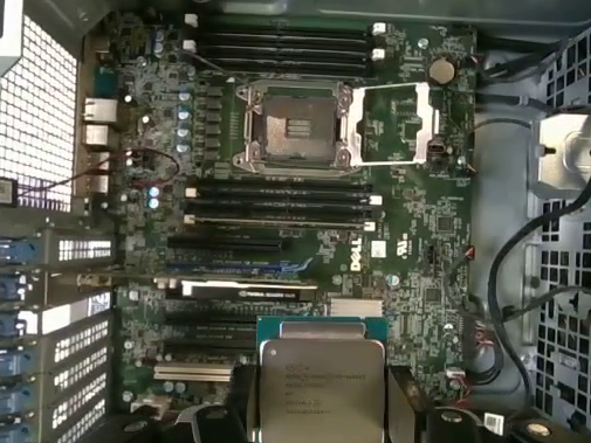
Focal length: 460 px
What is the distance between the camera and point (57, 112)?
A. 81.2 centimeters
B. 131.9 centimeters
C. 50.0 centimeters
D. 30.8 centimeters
D.
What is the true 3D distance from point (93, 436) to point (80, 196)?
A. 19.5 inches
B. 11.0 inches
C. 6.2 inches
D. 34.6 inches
B.
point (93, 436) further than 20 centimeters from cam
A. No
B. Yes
A.
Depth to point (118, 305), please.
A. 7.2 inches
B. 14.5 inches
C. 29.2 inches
B.
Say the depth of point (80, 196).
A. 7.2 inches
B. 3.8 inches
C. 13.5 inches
C.
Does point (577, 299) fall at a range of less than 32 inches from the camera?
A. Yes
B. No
A.
